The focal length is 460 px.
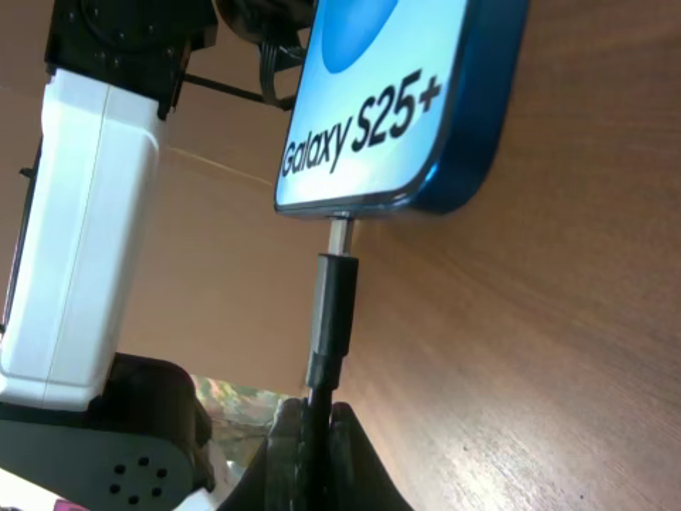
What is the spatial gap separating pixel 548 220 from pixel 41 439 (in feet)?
1.474

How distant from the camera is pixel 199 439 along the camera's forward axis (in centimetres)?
31.2

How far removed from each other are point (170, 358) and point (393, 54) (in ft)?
2.858

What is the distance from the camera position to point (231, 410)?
2.386 meters

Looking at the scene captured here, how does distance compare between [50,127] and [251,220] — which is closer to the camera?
[50,127]

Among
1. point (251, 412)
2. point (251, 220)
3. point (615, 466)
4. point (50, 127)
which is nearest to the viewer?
point (50, 127)

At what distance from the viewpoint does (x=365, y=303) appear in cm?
78.5

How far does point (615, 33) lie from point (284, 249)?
59.2 cm

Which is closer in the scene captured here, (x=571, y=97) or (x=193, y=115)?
(x=571, y=97)

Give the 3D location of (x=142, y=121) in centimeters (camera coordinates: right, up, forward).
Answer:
(-9.7, 6.6, 22.2)

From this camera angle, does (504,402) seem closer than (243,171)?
Yes

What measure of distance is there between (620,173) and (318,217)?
0.404 meters

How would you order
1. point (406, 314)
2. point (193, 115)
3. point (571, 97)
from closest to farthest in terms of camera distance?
1. point (571, 97)
2. point (406, 314)
3. point (193, 115)

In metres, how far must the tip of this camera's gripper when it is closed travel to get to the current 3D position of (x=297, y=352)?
0.850

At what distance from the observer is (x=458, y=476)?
474mm

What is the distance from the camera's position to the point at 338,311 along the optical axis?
0.302ft

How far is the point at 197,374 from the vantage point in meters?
0.870

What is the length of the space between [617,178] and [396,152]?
16.42 inches

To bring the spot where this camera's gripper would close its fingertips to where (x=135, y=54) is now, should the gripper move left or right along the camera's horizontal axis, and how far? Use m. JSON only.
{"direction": "left", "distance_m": 0.092}

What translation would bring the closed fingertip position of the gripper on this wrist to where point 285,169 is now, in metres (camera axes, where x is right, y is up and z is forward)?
(-0.010, 0.056, 0.020)

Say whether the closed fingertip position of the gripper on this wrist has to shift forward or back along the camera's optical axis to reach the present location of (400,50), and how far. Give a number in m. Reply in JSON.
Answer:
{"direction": "back", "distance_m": 0.026}

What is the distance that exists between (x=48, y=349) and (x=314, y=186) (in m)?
0.217

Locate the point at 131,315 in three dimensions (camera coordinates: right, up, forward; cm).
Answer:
(-37.4, -10.8, 80.9)

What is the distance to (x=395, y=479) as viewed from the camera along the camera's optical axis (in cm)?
57.1

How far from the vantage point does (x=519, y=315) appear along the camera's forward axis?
463 millimetres

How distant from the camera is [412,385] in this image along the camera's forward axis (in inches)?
23.43

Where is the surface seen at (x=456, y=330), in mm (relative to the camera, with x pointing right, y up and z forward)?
(135, -88, 547)
